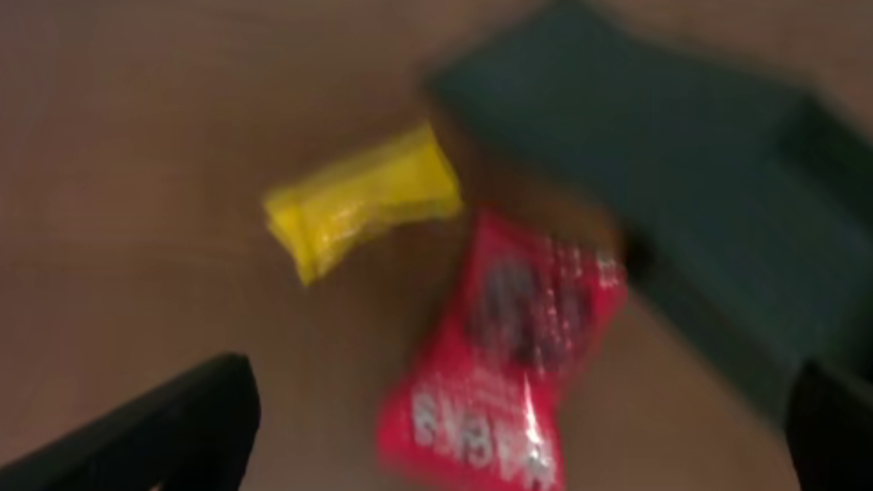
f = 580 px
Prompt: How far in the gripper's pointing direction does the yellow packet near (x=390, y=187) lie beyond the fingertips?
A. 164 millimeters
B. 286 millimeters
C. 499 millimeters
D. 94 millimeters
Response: B.

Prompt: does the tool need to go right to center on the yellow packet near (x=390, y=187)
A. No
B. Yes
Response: A.

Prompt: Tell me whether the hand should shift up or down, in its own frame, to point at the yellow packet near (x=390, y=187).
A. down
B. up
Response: A.

